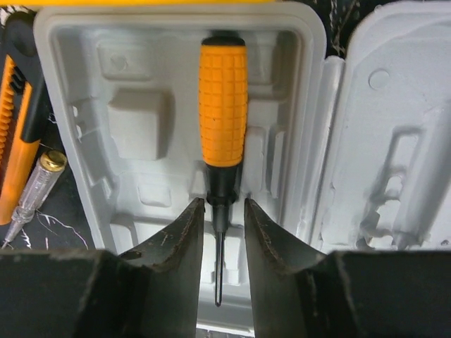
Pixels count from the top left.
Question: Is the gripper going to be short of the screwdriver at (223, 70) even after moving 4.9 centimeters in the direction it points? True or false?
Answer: False

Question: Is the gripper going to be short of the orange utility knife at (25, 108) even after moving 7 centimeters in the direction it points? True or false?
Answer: False

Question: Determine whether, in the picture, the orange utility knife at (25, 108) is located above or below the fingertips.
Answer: Above

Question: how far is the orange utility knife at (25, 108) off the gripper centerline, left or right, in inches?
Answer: left by 4.1

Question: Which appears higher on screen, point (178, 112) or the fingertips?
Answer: Point (178, 112)

